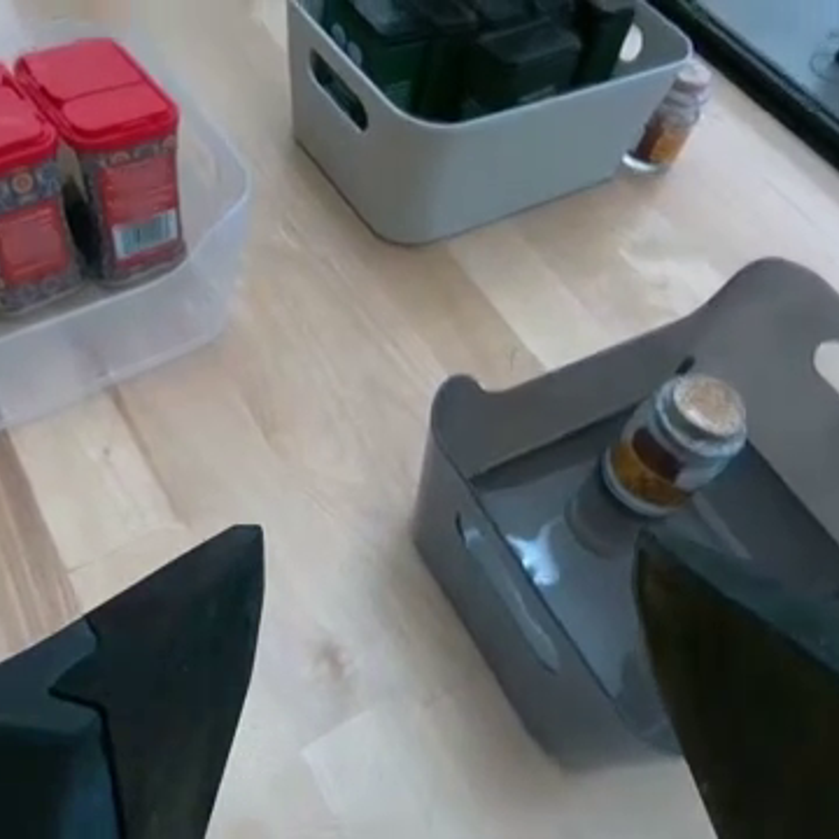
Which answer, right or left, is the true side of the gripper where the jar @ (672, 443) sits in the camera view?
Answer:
right
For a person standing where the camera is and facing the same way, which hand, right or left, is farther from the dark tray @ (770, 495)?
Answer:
left
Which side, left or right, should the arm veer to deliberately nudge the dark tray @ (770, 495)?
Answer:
right
